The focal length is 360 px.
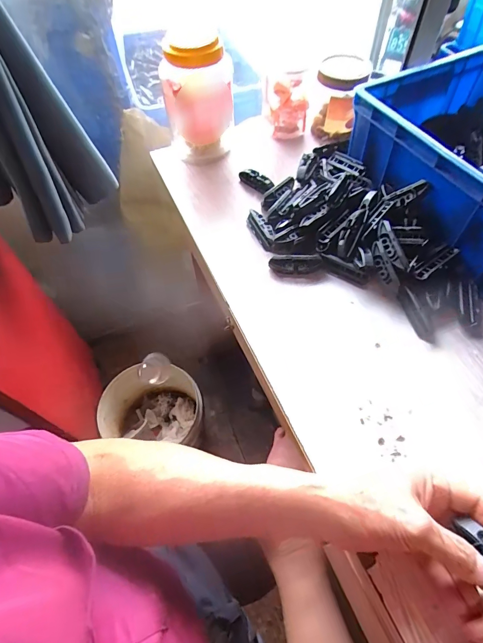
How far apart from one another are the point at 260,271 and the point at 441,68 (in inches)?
15.90

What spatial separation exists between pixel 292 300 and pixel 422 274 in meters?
0.16

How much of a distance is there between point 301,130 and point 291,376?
1.528 feet

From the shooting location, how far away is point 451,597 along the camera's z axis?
0.27m

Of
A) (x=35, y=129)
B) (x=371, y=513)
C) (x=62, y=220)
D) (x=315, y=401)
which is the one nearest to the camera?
(x=371, y=513)

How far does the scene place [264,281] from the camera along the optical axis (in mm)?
501

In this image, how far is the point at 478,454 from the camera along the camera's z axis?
0.36 m

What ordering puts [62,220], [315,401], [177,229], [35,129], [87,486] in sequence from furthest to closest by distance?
[177,229], [62,220], [35,129], [315,401], [87,486]

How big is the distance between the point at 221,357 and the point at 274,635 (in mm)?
748

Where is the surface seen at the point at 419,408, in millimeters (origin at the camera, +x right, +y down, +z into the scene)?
(190, 93, 384)

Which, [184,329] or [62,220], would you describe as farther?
[184,329]

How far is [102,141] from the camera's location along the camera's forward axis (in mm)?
832

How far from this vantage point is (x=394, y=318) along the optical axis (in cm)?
44.2

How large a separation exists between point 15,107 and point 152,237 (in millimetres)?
763

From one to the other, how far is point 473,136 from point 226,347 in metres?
0.88

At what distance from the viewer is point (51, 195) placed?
62.4 cm

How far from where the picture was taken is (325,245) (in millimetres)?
478

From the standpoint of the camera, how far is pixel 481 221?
1.367 ft

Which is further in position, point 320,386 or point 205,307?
point 205,307

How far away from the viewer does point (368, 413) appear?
385 mm

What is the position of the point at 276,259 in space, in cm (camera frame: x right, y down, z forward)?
(4.7, -8.3, 47.7)

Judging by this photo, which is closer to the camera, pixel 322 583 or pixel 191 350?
pixel 322 583

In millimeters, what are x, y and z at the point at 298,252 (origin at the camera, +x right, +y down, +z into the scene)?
(77, -94, 488)
